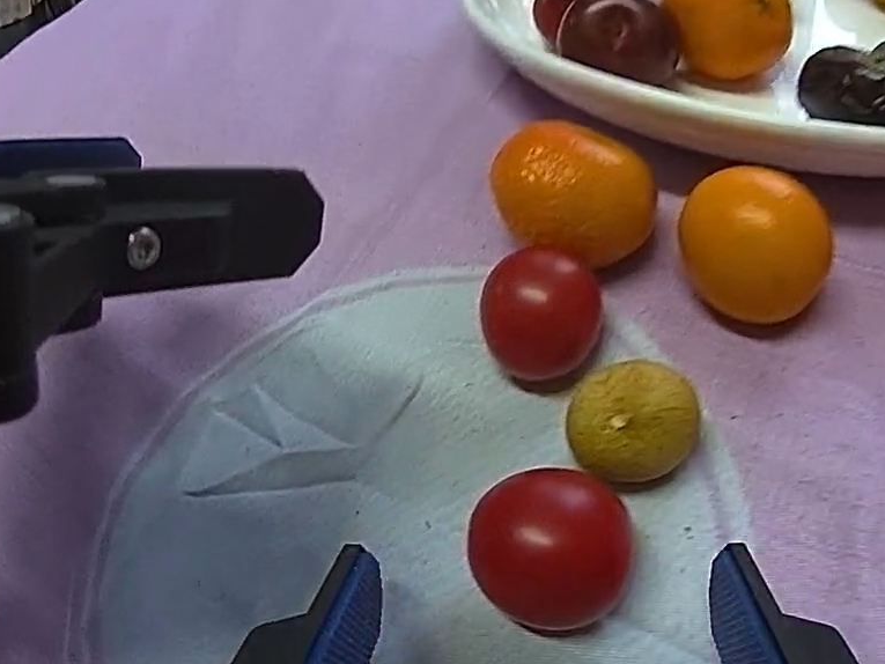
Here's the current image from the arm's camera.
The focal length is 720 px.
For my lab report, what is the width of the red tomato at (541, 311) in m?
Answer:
roughly 0.028 m
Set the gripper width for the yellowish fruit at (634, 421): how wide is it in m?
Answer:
roughly 0.028 m
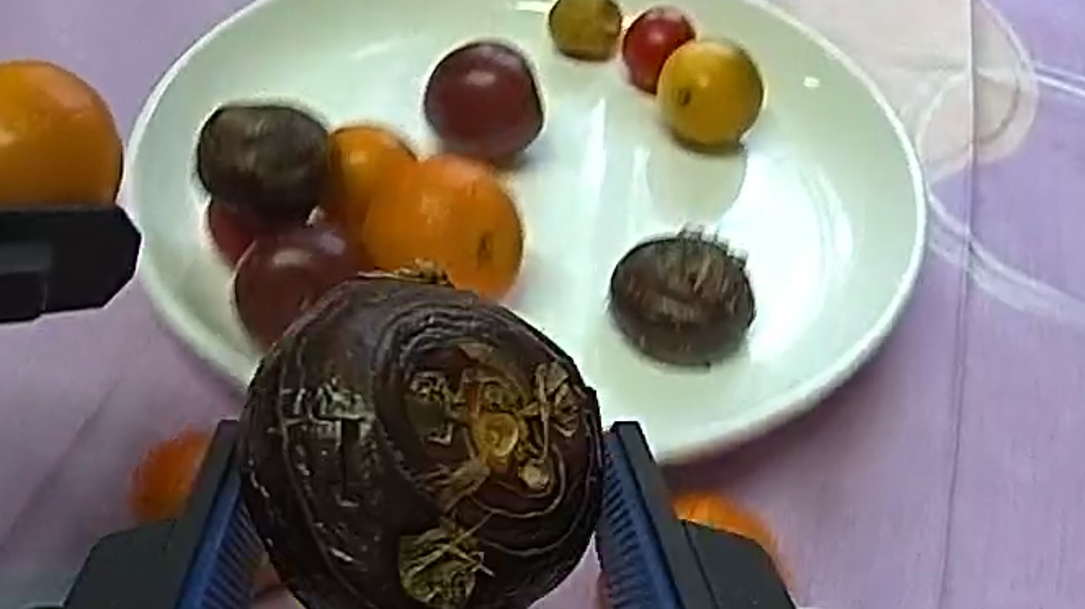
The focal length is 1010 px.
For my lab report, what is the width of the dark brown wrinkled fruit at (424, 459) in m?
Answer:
roughly 0.041 m
